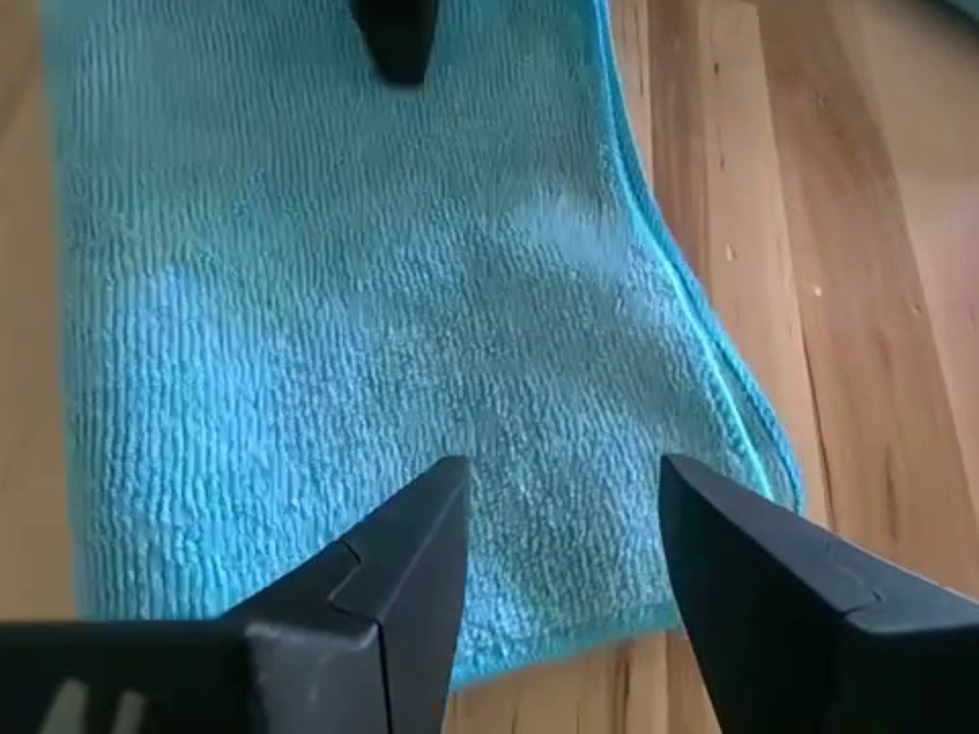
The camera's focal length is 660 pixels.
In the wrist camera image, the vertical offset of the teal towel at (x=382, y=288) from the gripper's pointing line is 15 millimetres up.
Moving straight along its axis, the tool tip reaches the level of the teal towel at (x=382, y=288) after 72 millimetres.
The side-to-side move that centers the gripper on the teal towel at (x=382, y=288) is 43 millimetres to the left.
